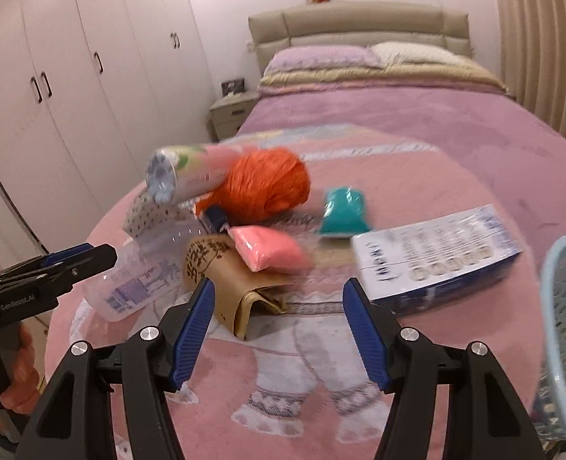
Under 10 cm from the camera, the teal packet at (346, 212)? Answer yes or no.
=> No.
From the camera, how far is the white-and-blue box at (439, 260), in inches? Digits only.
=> 5.8
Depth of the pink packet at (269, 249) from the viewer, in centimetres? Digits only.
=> 18.4
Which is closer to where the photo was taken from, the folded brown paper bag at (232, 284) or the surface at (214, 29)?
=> folded brown paper bag at (232, 284)
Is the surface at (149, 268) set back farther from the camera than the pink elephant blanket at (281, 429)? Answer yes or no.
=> Yes.
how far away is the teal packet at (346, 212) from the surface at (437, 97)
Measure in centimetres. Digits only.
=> 127.6
